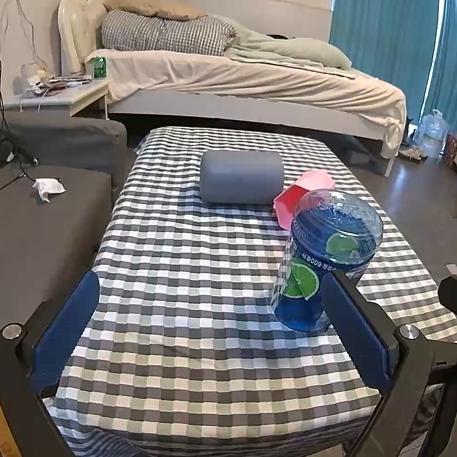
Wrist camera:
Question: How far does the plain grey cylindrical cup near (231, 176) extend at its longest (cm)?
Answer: 10.4

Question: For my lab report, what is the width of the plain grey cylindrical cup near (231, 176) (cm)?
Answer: 6.6

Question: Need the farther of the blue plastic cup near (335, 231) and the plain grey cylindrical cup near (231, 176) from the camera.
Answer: plain grey cylindrical cup

